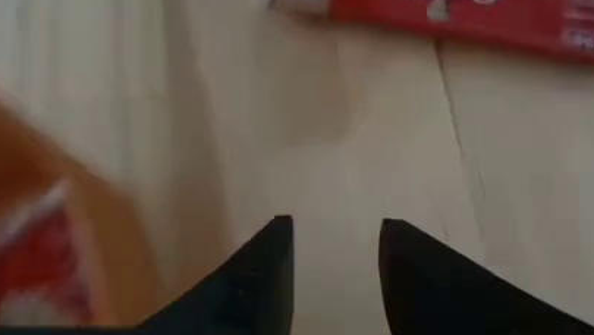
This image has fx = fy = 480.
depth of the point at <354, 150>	8.8 in.
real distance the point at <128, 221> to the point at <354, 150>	4.2 in.
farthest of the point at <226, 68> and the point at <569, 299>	The point at <226, 68>.
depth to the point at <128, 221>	8.0 in.
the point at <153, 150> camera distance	9.4 in.
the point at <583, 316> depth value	7.6 in.
